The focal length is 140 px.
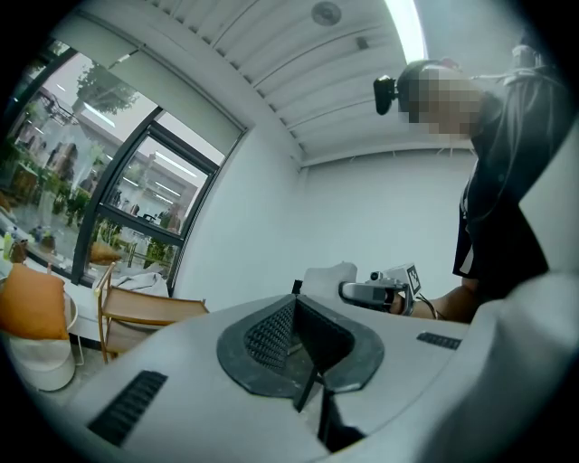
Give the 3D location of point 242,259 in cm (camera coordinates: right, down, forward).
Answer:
(-49.9, 30.2, 132.9)

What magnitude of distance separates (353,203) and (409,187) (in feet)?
2.13

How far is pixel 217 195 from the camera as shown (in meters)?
1.10

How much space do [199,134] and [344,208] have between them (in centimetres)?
174.6

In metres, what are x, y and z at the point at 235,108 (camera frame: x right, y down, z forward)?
(-0.635, -1.364, 1.178)

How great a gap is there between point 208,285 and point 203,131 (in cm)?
150.6

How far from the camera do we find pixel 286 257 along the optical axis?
1.69m

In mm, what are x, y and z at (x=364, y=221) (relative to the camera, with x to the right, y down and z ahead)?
(757, -88, 1335)

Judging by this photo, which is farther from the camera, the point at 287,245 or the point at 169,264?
the point at 287,245

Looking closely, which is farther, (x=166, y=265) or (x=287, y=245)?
(x=287, y=245)

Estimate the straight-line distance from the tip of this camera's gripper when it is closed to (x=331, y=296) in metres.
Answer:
0.10

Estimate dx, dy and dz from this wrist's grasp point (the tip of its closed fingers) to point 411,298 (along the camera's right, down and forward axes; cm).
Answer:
(19.9, 6.8, 6.7)

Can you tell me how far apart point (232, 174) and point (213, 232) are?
1.907ft

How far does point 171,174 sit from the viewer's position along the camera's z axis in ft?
3.23

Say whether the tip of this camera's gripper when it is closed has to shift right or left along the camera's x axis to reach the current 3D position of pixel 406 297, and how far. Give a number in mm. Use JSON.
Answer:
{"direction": "right", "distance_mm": 189}

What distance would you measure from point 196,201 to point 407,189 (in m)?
2.18

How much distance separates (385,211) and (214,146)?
75.10 inches

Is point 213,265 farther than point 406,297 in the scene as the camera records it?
Yes

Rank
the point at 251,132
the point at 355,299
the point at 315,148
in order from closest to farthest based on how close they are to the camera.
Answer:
the point at 355,299, the point at 251,132, the point at 315,148

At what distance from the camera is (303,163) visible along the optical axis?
2022 millimetres

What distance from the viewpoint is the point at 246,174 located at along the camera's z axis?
1.33 meters

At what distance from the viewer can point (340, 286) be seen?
19.0 cm

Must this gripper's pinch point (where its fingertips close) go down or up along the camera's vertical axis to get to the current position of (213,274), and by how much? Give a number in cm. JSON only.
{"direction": "down", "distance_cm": 34.8}

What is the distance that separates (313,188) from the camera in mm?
1861

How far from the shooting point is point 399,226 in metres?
1.12

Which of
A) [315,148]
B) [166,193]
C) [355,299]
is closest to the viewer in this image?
[355,299]

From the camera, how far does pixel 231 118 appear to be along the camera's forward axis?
126.9 centimetres
